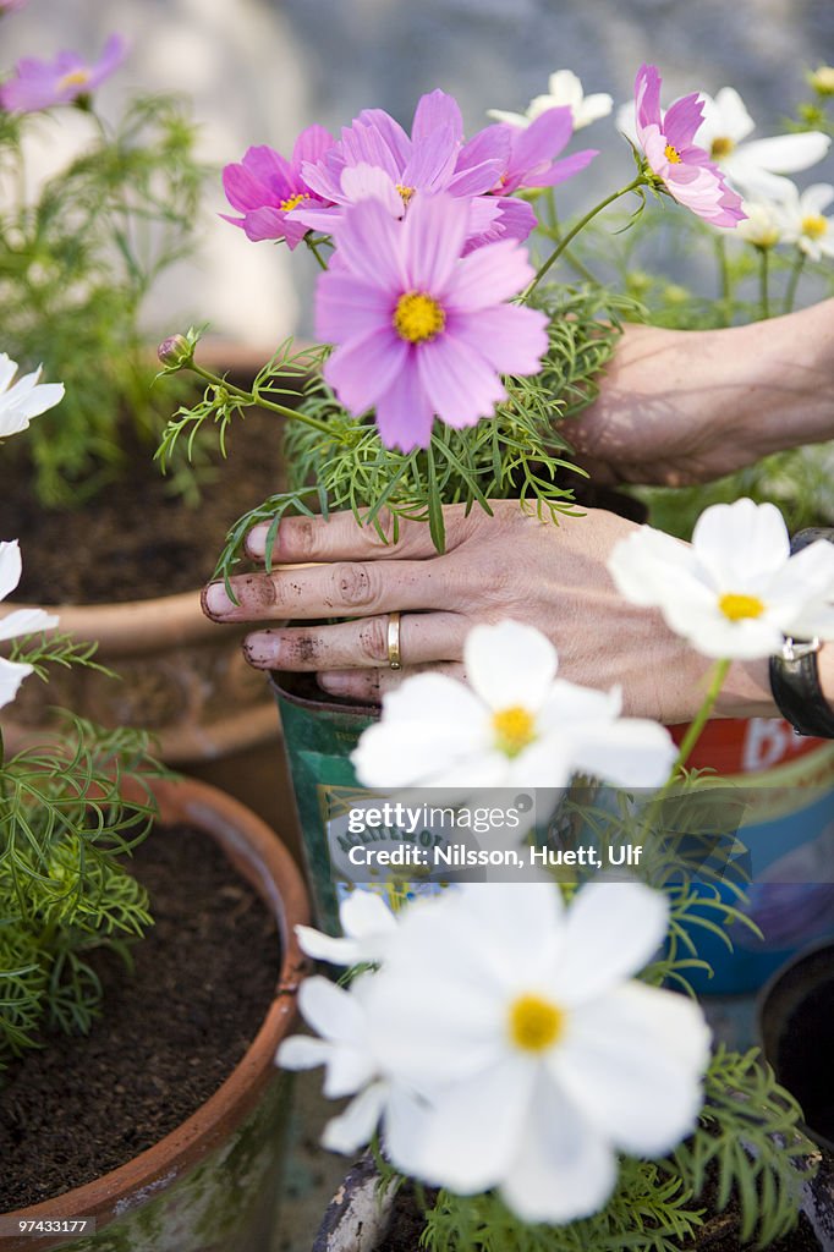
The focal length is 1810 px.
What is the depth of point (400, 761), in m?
0.431
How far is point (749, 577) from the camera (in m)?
0.457
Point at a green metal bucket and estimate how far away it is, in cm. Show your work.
Pixel: (319, 774)
Endpoints: (307, 676), (329, 932)
Size in pixels = sqrt((329 - 307)^2 + (932 - 676)^2) = 257 px
True size: about 8.9 cm
Distance = focal length * true size / size in pixels = 1810 * 8.9 / 257 = 62.7 cm
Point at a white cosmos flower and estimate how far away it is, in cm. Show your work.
Pixel: (536, 1042)
Endpoints: (471, 884), (602, 1204)
Size in pixels = sqrt((602 - 471)^2 + (1204 - 884)^2) = 346 px
True size: about 7.7 cm
Distance = focal length * true size / size in pixels = 1810 * 7.7 / 346 = 40.3 cm
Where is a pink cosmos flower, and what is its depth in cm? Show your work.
Pixel: (423, 319)
Endpoints: (413, 197), (451, 424)
Size in pixels = sqrt((451 - 413)^2 + (424 - 197)^2) = 230 px
True size: about 5.9 cm
Distance = focal length * true size / size in pixels = 1810 * 5.9 / 230 = 46.4 cm
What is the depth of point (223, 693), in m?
0.784
